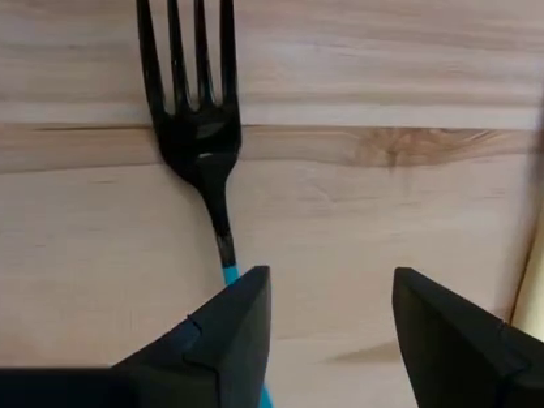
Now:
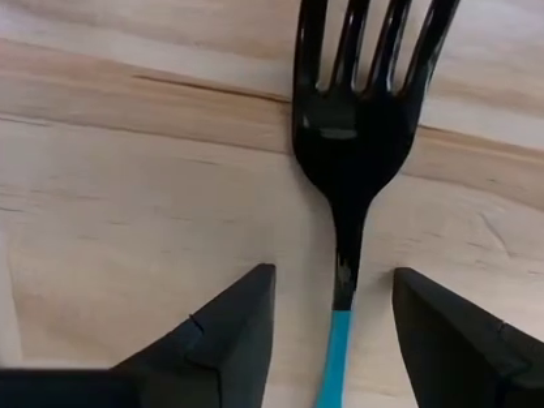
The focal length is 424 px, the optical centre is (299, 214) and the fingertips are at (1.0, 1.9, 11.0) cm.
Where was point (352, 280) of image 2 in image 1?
[228, 245]
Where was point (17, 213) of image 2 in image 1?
out of view
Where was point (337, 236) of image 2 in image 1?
[210, 215]
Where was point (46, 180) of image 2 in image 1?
out of view
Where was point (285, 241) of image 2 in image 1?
[172, 228]
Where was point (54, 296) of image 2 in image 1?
out of view
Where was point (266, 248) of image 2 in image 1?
[160, 236]
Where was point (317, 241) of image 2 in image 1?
[197, 222]
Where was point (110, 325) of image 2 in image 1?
[47, 338]
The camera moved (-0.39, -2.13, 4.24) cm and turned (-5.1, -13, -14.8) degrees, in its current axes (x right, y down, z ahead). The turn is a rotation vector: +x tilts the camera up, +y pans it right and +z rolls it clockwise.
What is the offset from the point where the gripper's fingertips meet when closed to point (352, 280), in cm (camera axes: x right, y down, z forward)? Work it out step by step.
Same point in image 1: (228, 245)
Lens distortion: small
Corrected for the turn = (228, 245) rotated by (5.1, 13, 14.8) degrees = (323, 201)
Shift in y = 201 - 280 = -79 px
Pixels from centre = 201 - 214 = -13 px
Depth = (focal length · move down - pixels from centre · move ahead) / shift = (424 · (-2.13) - (-13) · 4.24) / (-79) = (-903.12 - (-55.12)) / (-79) = -848 / (-79) = 10.7 cm
Right of the camera = (x - centre x) · depth / focal length = (352 - 299) · 10.7 / 424 = 1.3 cm
Down from the camera = (y - centre y) · depth / focal length = (280 - 214) · 10.7 / 424 = 1.7 cm
Offset = (right, down, depth) - fingertips = (1.3, 1.7, 10.7) - (1.0, 1.9, 11.0) = (0.3, -0.2, -0.3) cm
Between the fingers? yes
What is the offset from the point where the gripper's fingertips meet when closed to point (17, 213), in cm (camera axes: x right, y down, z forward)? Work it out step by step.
Same point in image 1: out of view, so can't triangulate
Estimated depth ≈ 9.8 cm
Right of the camera = (x - centre x) · depth / focal length = (17 - 299) · 9.8 / 424 = -6.5 cm
Down from the camera = (y - centre y) · depth / focal length = (213 - 214) · 9.8 / 424 = 0.0 cm
Offset = (right, down, depth) - fingertips = (-6.5, 0.0, 9.8) - (1.0, 1.9, 11.0) = (-7.5, -1.9, -1.2) cm
Between the fingers? no
